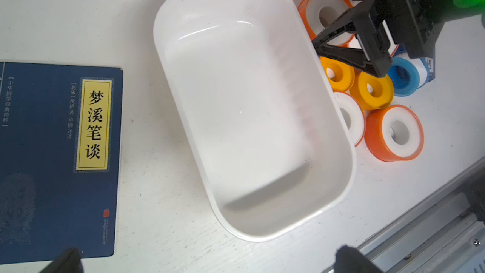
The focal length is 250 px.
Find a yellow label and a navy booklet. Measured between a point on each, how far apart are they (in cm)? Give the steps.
Yellow label: at (93, 141), depth ≈ 26.7 cm
Navy booklet: at (45, 199), depth ≈ 24.8 cm
Gap in the image plane ≈ 6.4 cm
Depth gap = 26.7 - 24.8 = 1.9 cm
Total distance = √(gap in the image plane² + depth gap²) = √(6.4² + 1.9²) = 6.7 cm
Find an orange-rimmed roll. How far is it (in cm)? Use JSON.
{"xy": [395, 133], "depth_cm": 34.7}
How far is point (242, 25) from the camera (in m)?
0.33
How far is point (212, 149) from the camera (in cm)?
29.7
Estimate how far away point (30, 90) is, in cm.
26.5
